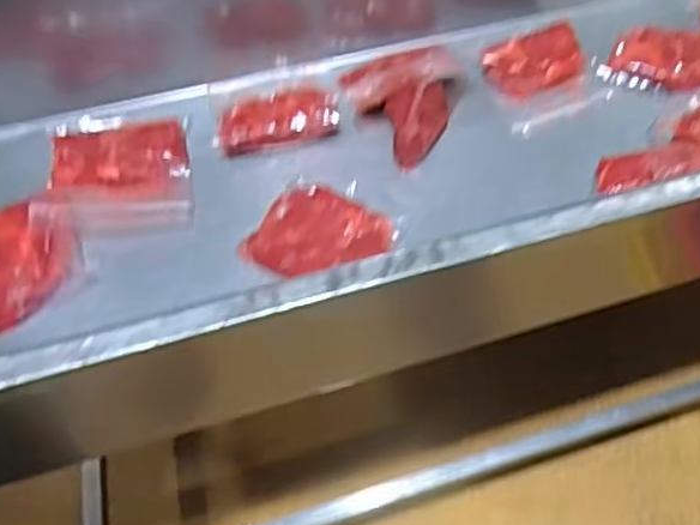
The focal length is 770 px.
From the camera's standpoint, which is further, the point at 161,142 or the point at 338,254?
the point at 161,142

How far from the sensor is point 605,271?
1.34 m

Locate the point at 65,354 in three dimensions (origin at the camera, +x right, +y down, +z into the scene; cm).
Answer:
(-19.7, 6.3, 62.0)

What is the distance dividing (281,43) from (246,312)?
58.5 cm

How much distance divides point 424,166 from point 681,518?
71.1 centimetres

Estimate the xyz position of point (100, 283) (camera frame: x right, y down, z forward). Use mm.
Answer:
(-266, 18, 935)

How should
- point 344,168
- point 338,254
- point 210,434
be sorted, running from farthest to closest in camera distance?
point 210,434
point 344,168
point 338,254

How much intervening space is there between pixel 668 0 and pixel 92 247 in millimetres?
891

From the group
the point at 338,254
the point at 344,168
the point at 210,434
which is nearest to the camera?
the point at 338,254

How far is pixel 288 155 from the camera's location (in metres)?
0.99

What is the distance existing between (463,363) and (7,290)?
2.514ft

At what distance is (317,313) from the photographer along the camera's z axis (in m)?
1.41

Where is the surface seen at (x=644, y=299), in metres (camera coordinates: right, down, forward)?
(0.536, 0.068, 1.335)

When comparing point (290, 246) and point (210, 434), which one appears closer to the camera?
point (290, 246)

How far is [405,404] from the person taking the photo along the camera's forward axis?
1413mm

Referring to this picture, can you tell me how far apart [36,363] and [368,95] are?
52.0cm

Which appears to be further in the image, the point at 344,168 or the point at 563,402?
the point at 563,402

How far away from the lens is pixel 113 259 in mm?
946

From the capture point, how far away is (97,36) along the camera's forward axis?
1.05 meters

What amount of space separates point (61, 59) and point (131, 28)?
97 mm

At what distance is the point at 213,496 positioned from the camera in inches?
53.00

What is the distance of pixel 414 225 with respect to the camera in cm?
91.6

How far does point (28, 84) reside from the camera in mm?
1068
